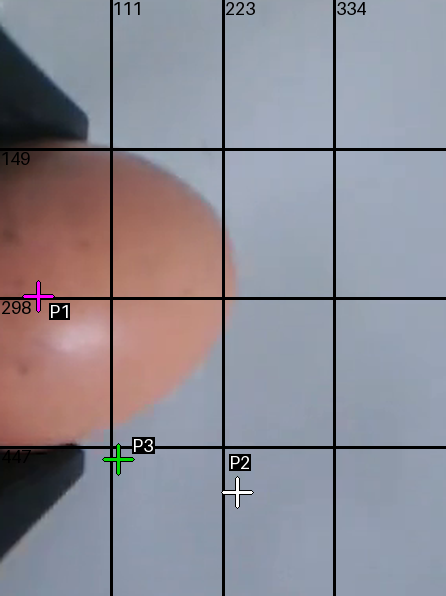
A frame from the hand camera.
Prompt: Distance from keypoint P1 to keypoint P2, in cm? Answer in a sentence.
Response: The distance is about 35.3 centimeters.

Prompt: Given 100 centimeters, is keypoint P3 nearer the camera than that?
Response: yes

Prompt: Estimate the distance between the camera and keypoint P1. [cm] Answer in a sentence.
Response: Keypoint P1 sits about 9.6 centimeters away.

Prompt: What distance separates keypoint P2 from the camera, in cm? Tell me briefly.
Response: About 43.2 centimeters.

